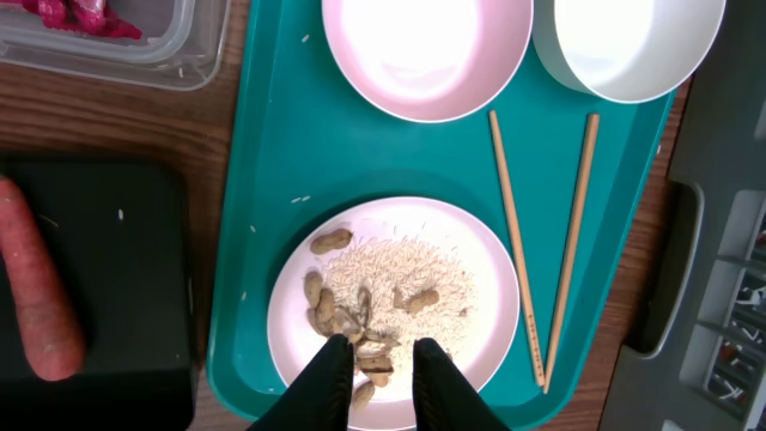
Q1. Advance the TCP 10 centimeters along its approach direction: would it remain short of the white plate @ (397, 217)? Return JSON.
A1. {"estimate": true}

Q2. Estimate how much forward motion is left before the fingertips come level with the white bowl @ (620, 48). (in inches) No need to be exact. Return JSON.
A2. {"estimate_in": 9}

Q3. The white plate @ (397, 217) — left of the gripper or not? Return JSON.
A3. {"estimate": false}

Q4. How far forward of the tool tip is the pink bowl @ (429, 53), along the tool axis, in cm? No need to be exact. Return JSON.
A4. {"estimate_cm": 20}

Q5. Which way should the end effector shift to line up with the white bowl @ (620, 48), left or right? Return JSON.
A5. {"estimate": "right"}

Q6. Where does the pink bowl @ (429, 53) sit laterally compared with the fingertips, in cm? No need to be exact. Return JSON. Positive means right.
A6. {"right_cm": 3}

